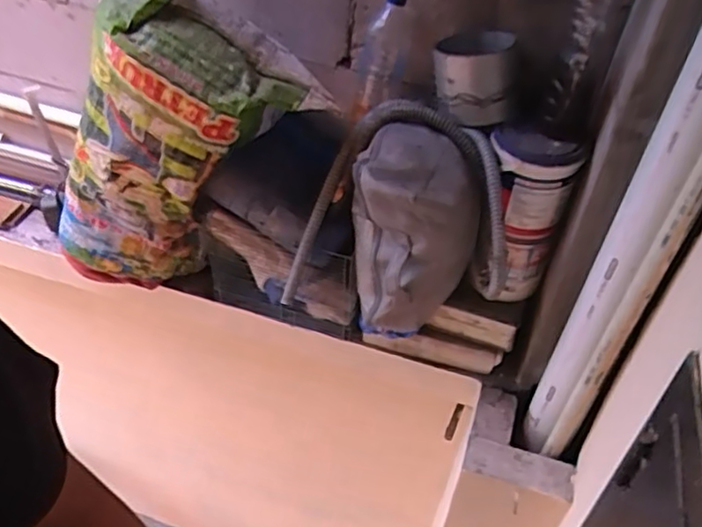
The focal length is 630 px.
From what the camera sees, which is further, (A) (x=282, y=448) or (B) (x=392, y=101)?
(A) (x=282, y=448)

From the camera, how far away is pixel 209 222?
1234 millimetres

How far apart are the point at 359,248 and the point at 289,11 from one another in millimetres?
432

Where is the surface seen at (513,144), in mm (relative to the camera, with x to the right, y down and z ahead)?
(256, -186, 977)

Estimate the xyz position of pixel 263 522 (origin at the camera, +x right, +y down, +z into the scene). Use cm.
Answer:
(-29.4, 87.6, 214.5)

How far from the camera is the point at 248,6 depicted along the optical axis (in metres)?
1.09

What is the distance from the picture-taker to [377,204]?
0.97 m

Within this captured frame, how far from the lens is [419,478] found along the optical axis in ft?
5.75

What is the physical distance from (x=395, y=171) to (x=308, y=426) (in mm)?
1066

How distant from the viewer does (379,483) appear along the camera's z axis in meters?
1.85

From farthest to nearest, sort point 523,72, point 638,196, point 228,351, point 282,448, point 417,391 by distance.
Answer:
point 282,448 > point 228,351 > point 417,391 > point 523,72 > point 638,196

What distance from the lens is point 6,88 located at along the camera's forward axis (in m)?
1.50

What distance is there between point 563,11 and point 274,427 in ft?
4.57

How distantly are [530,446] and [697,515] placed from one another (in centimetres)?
66.0

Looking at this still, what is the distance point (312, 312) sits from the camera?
130.9cm

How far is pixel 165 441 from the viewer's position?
205.4 cm

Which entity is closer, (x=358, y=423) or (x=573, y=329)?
(x=573, y=329)

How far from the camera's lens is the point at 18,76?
1465 millimetres

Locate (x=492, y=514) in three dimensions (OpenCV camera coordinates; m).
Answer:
(0.273, 0.482, 1.197)

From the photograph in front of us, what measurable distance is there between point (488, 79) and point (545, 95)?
9.2 centimetres

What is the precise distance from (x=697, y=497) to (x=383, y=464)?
1305 millimetres

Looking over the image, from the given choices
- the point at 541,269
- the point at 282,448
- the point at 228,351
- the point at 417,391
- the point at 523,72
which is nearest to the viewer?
the point at 523,72

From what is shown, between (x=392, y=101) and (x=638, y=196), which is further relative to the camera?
(x=392, y=101)
